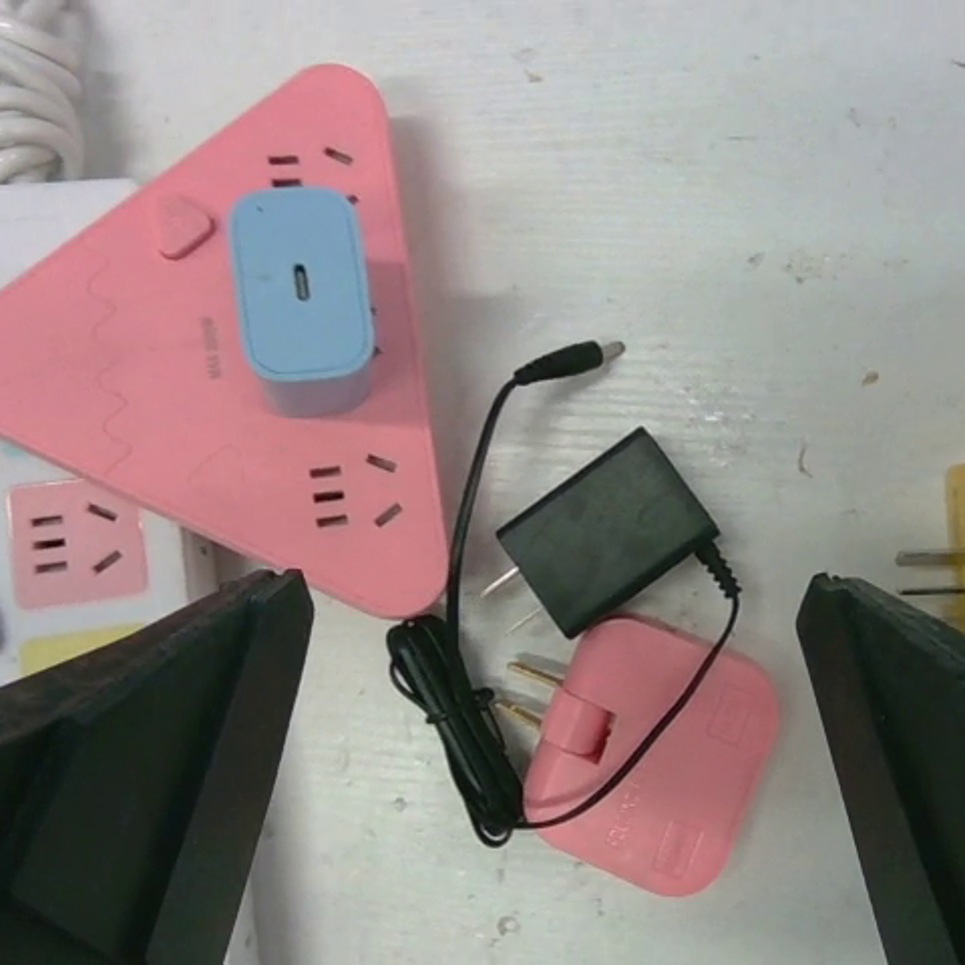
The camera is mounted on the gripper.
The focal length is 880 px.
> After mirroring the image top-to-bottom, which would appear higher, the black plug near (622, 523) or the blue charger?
the black plug
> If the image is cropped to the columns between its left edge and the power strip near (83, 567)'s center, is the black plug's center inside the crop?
no
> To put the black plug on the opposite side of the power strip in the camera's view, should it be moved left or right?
left
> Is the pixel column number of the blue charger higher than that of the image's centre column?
no
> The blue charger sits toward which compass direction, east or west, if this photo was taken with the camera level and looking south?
east
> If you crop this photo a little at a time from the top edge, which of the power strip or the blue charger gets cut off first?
the blue charger
